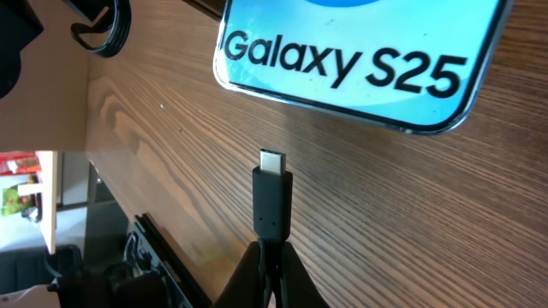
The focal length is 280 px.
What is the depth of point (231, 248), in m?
0.330
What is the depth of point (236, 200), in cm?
31.7
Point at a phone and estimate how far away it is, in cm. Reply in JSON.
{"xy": [375, 61], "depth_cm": 6.4}
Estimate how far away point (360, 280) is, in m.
0.218
